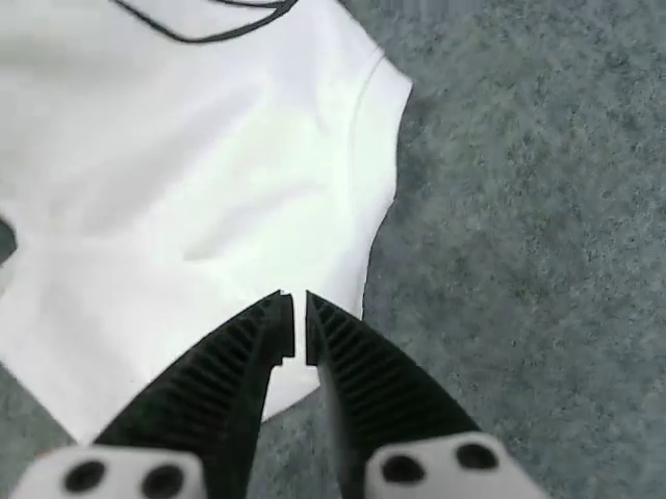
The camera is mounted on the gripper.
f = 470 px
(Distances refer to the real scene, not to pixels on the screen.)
So how far is point column 164, row 361 from point column 633, row 241? A rough figure will do. Write numbers in words.
=> twenty-five centimetres
From this vantage point, how far off is point column 414, row 52? A rough figure will do. Write numbers in words.
=> twenty-two centimetres
In this picture, how far from the camera is point column 647, row 104? A rough figure will do. Write numbers in words.
=> twenty-four centimetres
Give the depth of point column 164, row 361 relative to the camera. A rough figure will do. Write numbers in words.
=> twenty-two centimetres
How far from the camera would you say point column 167, row 443 is? A rough figure will do. Write numbers in words.
=> eight centimetres
am i right that point column 508, row 150 is further from camera than point column 191, row 44
True or false?
=> true
